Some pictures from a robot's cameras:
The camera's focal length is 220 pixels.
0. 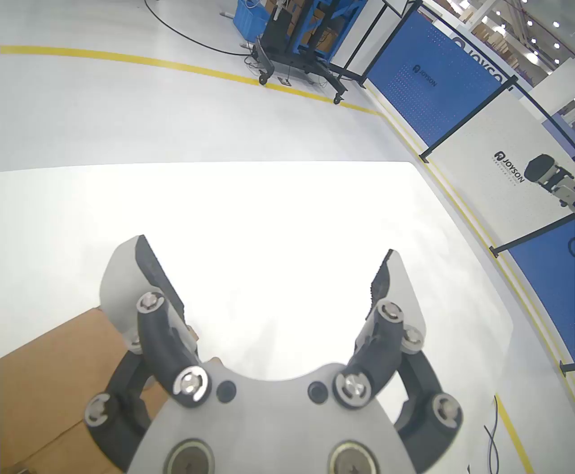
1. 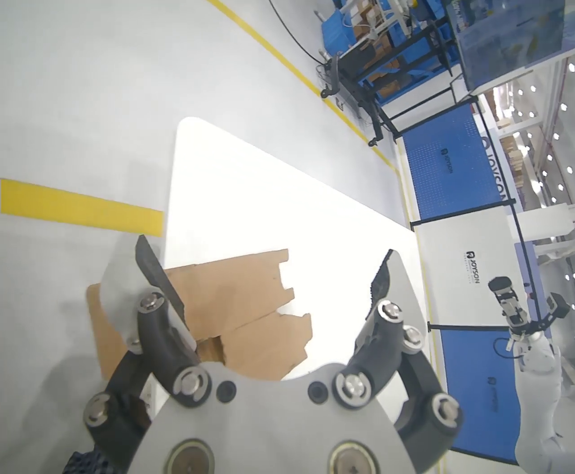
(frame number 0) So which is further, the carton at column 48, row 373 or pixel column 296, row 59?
pixel column 296, row 59

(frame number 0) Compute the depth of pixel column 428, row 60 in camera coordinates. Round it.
2.4 m

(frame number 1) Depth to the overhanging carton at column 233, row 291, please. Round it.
0.2 m

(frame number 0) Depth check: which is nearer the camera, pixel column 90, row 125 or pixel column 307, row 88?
pixel column 90, row 125

